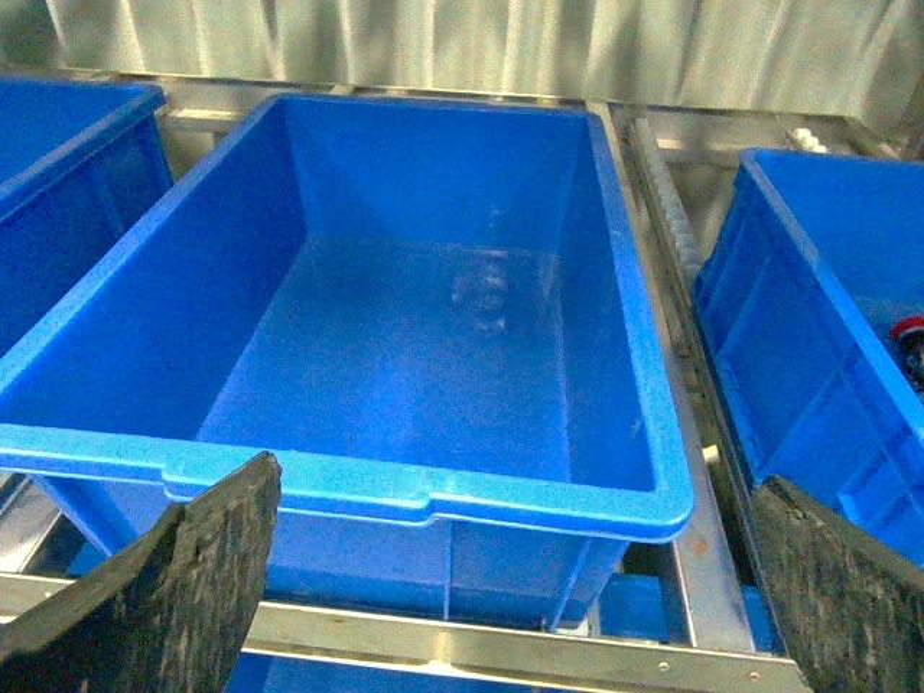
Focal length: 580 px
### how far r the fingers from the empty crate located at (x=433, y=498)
I estimate 14.9 cm.

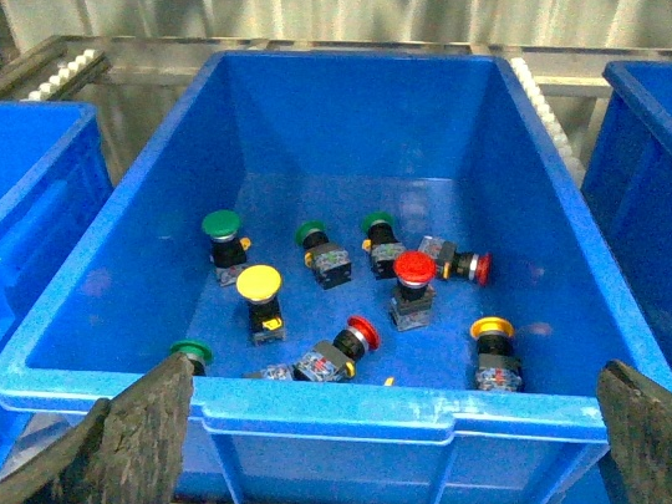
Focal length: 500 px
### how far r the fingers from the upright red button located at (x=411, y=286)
I estimate 37.3 cm.

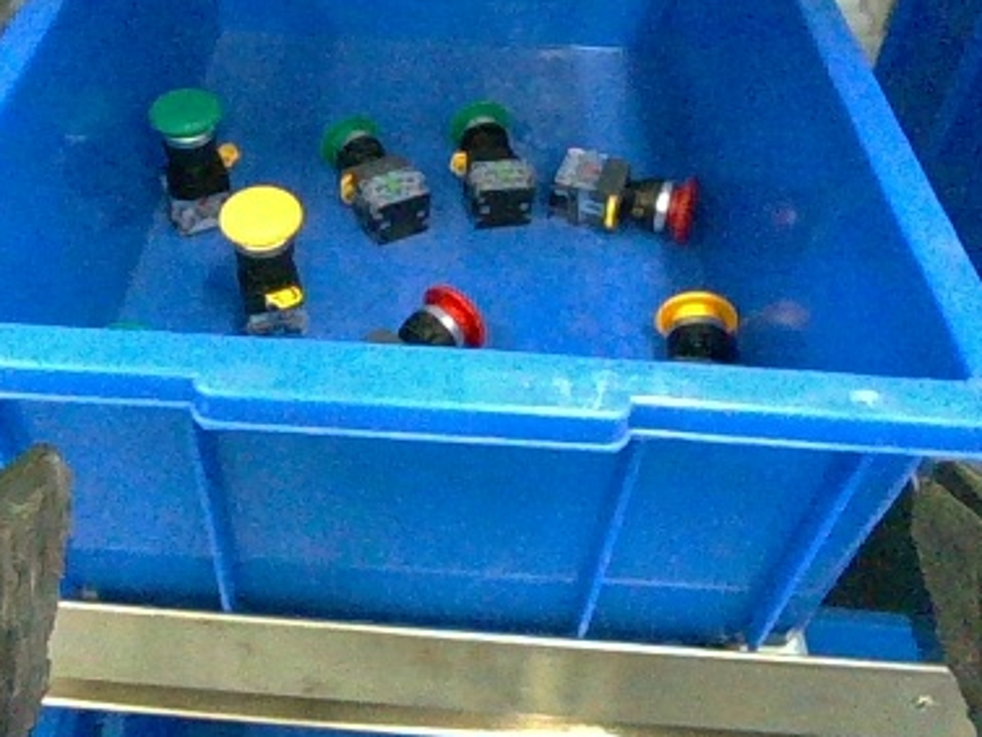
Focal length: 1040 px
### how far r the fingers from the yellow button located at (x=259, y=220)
I estimate 42.1 cm.

